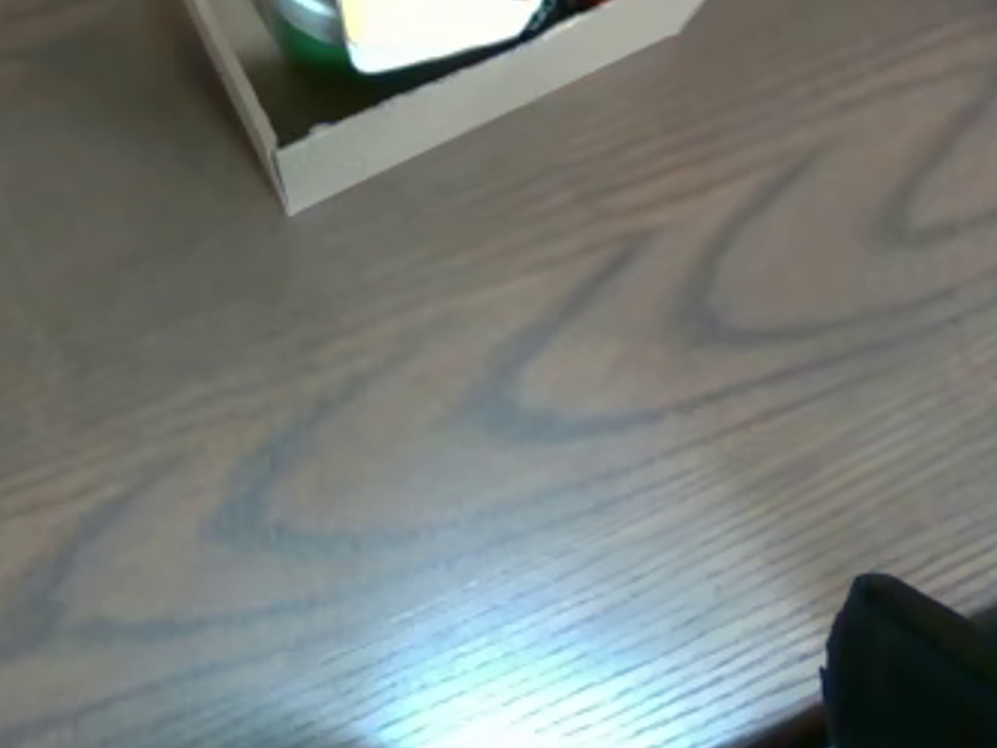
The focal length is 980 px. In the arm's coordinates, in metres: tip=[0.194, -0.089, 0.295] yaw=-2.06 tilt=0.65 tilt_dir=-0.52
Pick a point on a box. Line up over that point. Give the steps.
Box: at (328, 127)
Spot straight below the gripper: (348, 503)
Gap right in the image ≈ -0.008 m
Gap up in the image ≈ 0.122 m
Image right, in the arm's axes = (cos(yaw), sin(yaw)) = (cos(-2.06), sin(-2.06)) = (-0.470, -0.883)
Image up, in the arm's axes = (-sin(yaw), cos(yaw)) = (0.883, -0.470)
Move = gap right × image right + gap up × image up = -0.008 × (-0.470, -0.883) + 0.122 × (0.883, -0.470) = (0.111, -0.050) m
New position = tip + move = (0.194, -0.089) + (0.111, -0.050) = (0.305, -0.139) m
Length of the move = √(0.111² + (-0.050)²) = 0.122 m
Lined up to begin with (within 0.02 m)? 0.122 ≥ 0.02, so no
